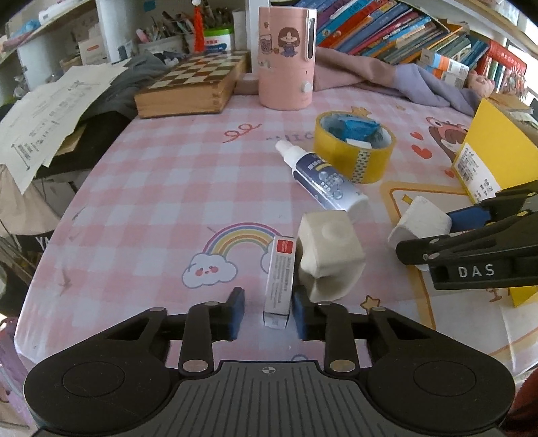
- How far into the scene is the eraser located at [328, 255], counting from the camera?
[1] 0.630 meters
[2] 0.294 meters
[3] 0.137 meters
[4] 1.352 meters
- [3]
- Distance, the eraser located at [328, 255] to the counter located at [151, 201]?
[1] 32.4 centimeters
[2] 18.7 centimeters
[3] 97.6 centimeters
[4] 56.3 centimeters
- [2]
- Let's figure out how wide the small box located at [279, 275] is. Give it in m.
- 0.014 meters
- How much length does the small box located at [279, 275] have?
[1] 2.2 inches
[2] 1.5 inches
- [1]
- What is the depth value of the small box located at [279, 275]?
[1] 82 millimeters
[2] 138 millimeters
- [2]
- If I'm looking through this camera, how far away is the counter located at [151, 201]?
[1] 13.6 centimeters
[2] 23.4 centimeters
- [2]
